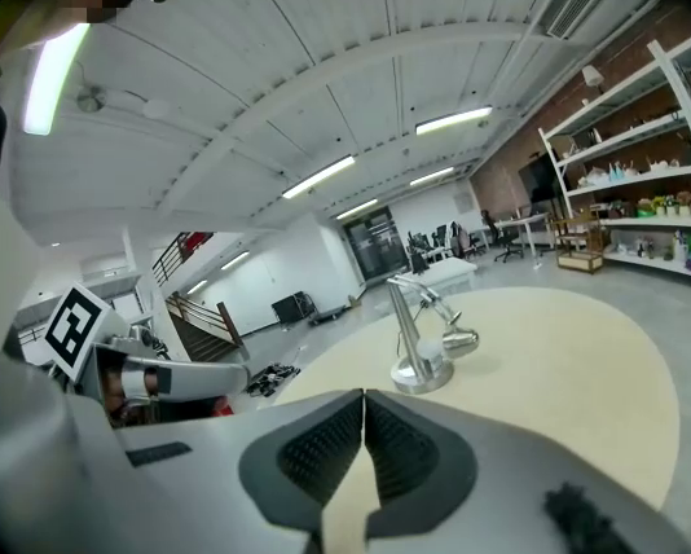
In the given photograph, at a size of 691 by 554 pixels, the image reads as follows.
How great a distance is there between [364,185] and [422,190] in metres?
1.660

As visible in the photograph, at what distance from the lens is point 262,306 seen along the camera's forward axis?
5575 millimetres

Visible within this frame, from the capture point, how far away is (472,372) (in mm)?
327

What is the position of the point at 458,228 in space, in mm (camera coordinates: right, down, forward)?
(2354, -1070, 3645)

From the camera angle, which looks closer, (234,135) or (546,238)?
(234,135)

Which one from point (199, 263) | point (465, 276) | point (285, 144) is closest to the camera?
point (465, 276)

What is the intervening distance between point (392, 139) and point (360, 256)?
317.5 centimetres

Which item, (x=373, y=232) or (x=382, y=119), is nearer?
(x=382, y=119)

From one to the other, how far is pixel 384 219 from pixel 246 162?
380.1 centimetres

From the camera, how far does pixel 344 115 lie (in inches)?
85.04

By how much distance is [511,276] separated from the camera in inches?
97.49

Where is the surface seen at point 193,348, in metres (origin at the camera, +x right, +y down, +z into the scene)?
(-3.990, 1.750, 4.224)

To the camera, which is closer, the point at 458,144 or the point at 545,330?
the point at 545,330

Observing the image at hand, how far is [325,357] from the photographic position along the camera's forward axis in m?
0.744

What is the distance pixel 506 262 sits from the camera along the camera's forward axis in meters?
3.212

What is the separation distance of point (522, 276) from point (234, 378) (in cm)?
350.5

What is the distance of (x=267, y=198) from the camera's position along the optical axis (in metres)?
3.665

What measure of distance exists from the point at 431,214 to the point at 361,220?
1997mm

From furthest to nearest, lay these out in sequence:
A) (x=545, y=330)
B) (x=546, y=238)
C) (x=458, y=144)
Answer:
(x=458, y=144)
(x=546, y=238)
(x=545, y=330)

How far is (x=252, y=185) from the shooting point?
118.19 inches

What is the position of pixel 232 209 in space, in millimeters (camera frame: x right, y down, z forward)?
(-2133, -1290, 3384)

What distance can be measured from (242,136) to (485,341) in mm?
2481

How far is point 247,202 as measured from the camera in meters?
3.462
